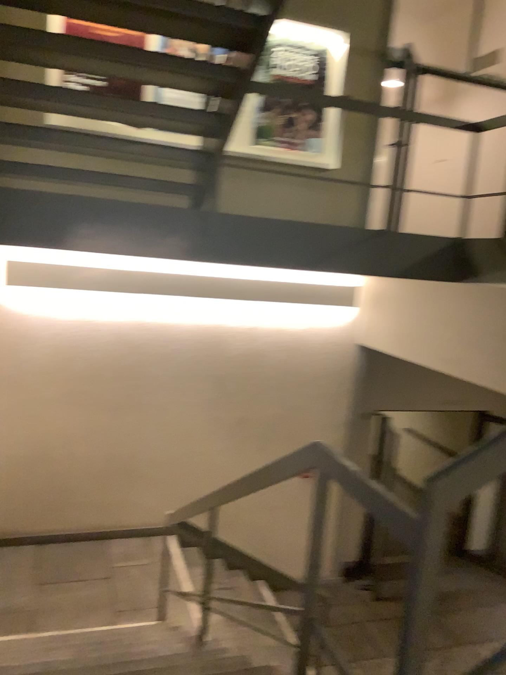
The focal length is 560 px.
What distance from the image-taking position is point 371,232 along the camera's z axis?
4.33 metres

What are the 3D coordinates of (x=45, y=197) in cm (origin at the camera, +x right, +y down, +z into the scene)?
(-132, -84, 357)

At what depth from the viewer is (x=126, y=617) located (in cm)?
452

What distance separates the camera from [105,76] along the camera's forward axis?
2.88m

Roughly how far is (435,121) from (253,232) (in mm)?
1632

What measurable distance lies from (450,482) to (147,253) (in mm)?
3026

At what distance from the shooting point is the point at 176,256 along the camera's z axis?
3918mm

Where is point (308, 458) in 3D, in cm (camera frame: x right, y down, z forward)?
(20, 46, 202)

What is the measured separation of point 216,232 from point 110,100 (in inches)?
46.7

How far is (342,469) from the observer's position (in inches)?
70.9

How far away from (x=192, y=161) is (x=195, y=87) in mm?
641

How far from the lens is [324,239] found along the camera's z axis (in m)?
4.20

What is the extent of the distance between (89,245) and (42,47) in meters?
1.30

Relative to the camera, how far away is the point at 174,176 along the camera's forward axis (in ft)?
12.0

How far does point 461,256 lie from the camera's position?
4543 mm

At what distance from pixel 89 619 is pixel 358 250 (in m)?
3.58

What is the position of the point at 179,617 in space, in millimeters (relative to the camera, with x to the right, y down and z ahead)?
(-563, 2217, 4344)

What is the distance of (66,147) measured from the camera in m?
3.46
